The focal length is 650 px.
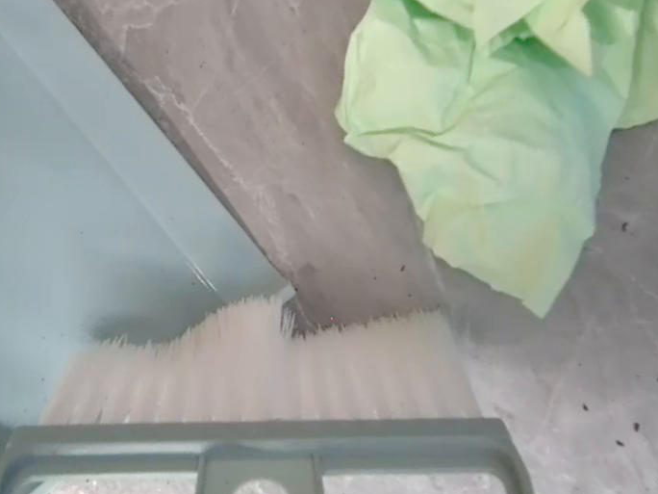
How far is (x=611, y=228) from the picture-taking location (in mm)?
178

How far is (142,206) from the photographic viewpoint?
0.18 m

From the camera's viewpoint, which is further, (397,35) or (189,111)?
(189,111)

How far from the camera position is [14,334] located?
183 millimetres

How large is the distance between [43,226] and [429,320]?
0.11 metres

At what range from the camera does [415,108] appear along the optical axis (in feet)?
0.51

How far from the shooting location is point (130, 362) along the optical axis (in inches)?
6.55

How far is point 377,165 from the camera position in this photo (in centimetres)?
18.0

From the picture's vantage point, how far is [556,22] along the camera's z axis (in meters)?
0.14

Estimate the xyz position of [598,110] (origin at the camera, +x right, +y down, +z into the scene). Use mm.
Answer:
(63, -30, 163)

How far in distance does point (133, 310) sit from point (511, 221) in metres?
0.10

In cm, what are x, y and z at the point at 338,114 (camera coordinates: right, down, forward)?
(0.1, -3.2, 16.8)

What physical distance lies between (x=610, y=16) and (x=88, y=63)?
134 millimetres

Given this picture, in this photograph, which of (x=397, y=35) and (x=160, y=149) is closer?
(x=397, y=35)

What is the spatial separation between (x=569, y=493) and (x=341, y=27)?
0.433 feet

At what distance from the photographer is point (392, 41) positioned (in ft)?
0.51

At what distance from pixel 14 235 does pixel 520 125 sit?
5.52 inches

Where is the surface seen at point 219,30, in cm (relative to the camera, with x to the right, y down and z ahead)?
(-3.2, -5.7, 18.1)

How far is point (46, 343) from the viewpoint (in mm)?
182
